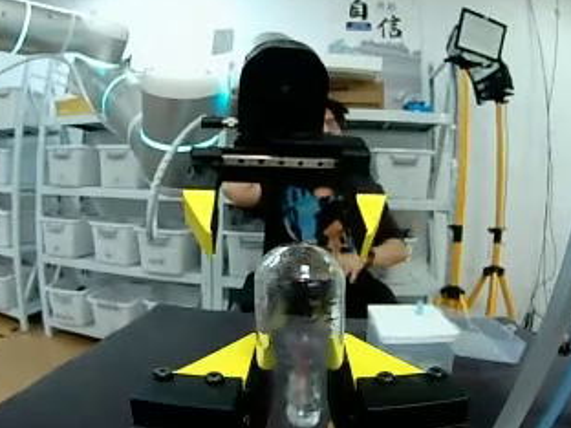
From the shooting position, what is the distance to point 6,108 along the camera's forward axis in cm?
202.3

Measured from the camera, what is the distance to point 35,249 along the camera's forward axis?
2243mm

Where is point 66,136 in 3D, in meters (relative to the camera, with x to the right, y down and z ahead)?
(-1.555, -0.533, 2.387)

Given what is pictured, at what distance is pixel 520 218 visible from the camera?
2.15 m

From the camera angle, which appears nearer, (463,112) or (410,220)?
(463,112)

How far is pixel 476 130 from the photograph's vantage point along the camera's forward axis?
7.039 feet

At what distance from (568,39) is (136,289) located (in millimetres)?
3419

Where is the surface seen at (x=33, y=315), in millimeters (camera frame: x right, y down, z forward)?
(-1869, 766, 2357)

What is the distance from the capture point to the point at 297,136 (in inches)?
11.84

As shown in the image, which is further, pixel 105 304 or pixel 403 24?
pixel 403 24

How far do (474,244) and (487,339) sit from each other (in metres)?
1.89

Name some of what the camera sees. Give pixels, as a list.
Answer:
- test tube (299, 322)

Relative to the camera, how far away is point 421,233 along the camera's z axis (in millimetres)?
2173

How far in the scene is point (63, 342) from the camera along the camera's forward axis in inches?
79.38

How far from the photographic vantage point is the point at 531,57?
82.09 inches

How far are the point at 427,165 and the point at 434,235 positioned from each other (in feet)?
1.85

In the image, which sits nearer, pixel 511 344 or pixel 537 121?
pixel 511 344

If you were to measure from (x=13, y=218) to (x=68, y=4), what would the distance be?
1.84 m
